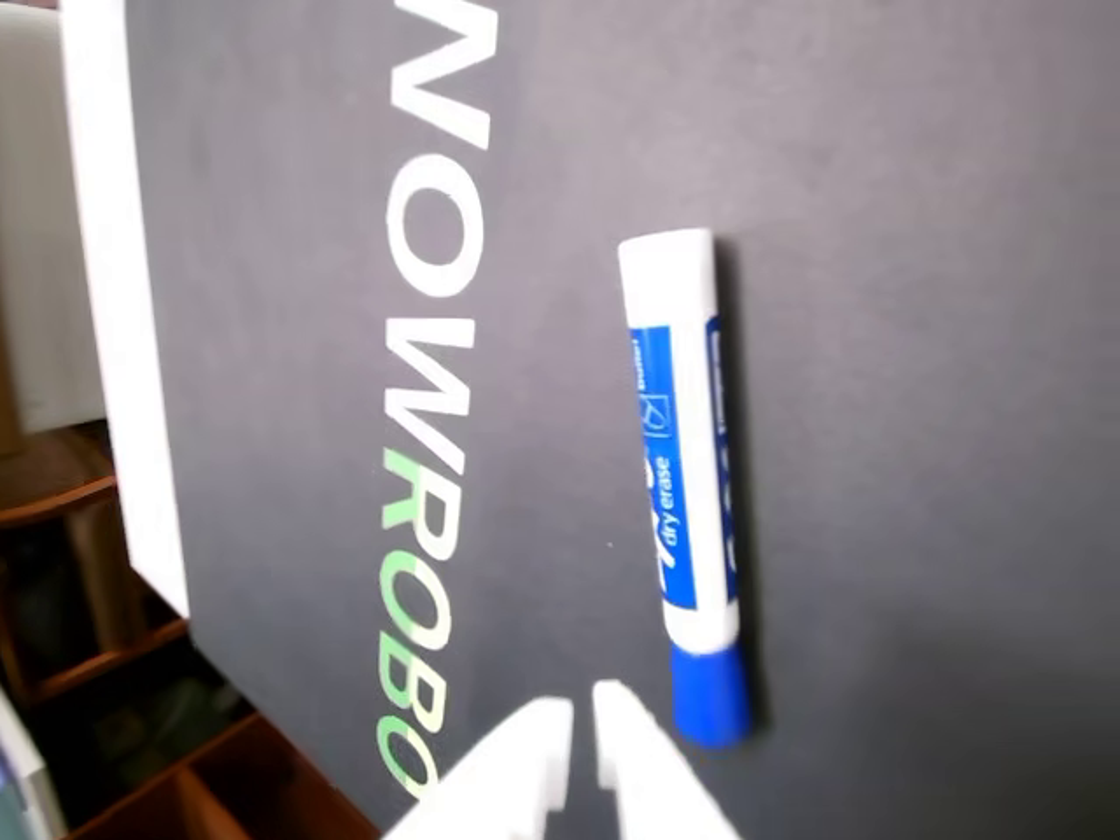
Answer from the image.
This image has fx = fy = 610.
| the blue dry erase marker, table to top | 0.7 inches. |
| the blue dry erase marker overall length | 4.7 inches. |
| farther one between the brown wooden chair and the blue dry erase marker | The brown wooden chair. |
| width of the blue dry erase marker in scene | 0.7 inches. |
